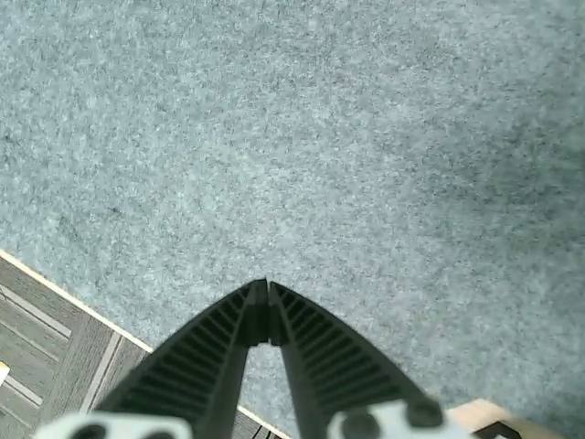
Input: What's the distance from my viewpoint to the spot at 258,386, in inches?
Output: I'd say 11.2 in.
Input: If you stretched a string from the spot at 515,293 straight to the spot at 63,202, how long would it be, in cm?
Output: The distance is about 31.3 cm.
